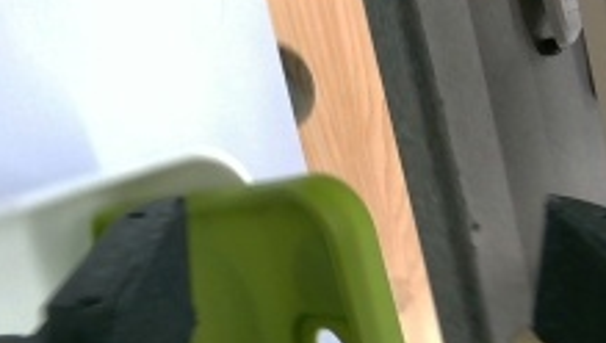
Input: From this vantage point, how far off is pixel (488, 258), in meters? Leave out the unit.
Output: 1.487
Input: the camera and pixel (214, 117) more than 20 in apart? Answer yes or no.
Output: no
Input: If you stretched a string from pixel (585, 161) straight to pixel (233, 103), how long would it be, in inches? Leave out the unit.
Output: 71.3
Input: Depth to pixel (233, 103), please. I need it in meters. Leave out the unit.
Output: 0.301
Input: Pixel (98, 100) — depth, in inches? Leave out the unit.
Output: 10.1
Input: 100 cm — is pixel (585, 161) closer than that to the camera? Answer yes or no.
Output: no
